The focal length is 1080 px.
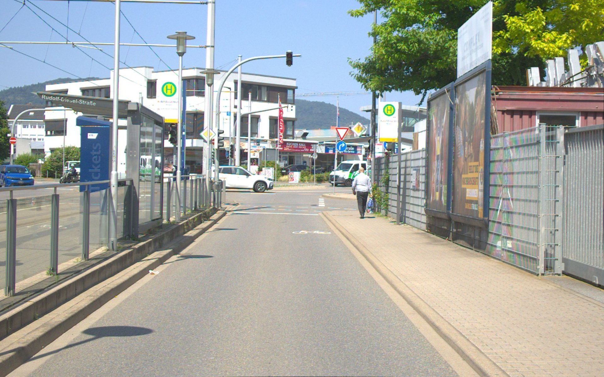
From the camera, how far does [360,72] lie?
37634 mm

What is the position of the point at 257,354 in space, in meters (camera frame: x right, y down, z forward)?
(-0.36, 1.42, 9.02)

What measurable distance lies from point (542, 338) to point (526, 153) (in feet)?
22.9

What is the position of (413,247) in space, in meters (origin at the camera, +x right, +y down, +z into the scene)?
(2.18, 1.20, 20.78)

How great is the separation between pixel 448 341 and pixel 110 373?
325 centimetres

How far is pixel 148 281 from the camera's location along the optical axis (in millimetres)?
15079

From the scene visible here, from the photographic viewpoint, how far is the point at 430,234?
24856 mm

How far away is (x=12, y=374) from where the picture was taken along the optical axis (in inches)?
313

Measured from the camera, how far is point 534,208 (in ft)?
51.2

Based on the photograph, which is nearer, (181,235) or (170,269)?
(170,269)

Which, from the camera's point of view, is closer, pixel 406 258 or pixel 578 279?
pixel 578 279

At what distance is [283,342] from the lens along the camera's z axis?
384 inches

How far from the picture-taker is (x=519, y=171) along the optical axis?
55.2 ft

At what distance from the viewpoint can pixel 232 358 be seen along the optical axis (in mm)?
8972

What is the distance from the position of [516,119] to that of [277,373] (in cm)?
1441

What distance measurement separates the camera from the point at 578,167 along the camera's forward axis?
14806mm

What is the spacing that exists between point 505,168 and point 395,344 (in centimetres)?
870

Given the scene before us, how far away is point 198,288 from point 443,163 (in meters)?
11.8

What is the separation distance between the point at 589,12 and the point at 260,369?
1034 inches

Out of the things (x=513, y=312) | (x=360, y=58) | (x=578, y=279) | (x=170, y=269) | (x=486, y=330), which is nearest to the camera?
(x=486, y=330)

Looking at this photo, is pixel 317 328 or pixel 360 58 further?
pixel 360 58

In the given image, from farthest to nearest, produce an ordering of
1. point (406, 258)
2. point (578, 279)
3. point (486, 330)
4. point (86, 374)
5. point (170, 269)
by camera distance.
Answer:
1. point (406, 258)
2. point (170, 269)
3. point (578, 279)
4. point (486, 330)
5. point (86, 374)

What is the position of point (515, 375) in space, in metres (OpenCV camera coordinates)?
(1.57, 1.38, 7.87)
